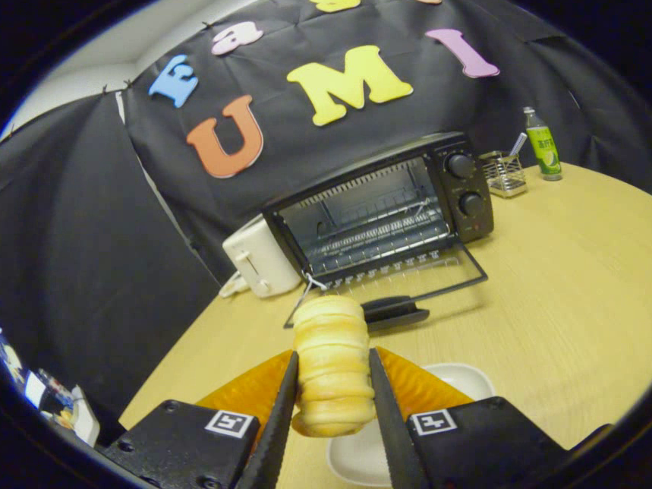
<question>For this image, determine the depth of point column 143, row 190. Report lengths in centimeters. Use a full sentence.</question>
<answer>The distance from the camera to point column 143, row 190 is 75.8 cm.</answer>
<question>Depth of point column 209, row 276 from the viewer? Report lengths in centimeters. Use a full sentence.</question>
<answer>The z-distance from the camera to point column 209, row 276 is 92.7 cm.</answer>
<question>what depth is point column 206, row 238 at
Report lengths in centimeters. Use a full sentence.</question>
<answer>The depth of point column 206, row 238 is 90.8 cm.</answer>
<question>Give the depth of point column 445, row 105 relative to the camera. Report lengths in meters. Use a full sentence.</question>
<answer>The camera is separated from point column 445, row 105 by 0.572 m.</answer>
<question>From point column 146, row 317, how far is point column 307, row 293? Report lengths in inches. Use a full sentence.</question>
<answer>The 3D distance between point column 146, row 317 and point column 307, row 293 comes to 25.2 in.</answer>
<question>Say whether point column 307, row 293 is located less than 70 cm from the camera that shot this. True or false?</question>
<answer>true</answer>
